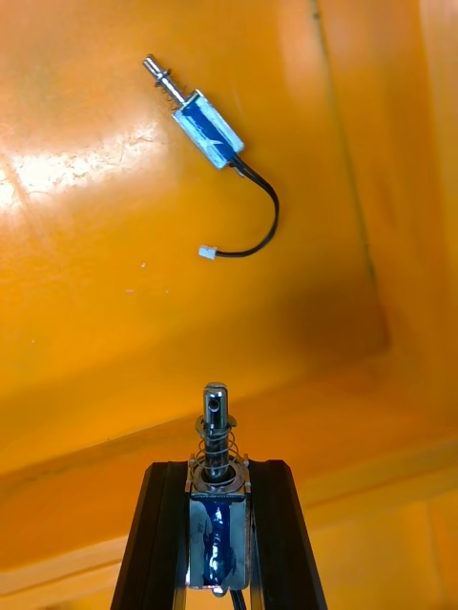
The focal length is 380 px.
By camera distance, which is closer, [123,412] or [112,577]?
[112,577]

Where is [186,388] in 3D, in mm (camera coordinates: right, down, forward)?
(-20, 55, 222)

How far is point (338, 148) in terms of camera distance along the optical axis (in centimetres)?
17.8

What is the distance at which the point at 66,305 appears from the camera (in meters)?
0.200

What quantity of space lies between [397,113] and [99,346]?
178 mm

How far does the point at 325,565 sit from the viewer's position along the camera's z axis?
0.942 ft

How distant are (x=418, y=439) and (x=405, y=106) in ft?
0.447

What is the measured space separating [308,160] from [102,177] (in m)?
0.099

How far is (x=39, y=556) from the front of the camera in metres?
0.182

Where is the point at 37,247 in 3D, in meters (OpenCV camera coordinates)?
(-0.092, -0.024, 0.188)

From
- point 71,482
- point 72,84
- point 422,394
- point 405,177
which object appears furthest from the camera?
point 71,482

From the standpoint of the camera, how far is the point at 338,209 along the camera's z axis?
188 millimetres

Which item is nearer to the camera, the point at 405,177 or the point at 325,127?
the point at 405,177

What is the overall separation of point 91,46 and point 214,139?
0.066 m

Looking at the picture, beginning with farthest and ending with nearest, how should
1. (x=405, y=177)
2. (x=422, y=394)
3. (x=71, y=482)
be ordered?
(x=71, y=482)
(x=422, y=394)
(x=405, y=177)

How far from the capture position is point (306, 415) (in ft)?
0.661

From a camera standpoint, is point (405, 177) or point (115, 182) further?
point (115, 182)

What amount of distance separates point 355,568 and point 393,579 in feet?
0.119

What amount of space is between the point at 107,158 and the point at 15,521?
20.4 centimetres

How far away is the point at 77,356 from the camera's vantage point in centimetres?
21.1

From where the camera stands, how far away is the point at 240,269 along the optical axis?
0.646 ft

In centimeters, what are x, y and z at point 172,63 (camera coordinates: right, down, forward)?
(-2.1, -10.1, 16.2)

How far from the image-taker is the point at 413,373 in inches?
7.62
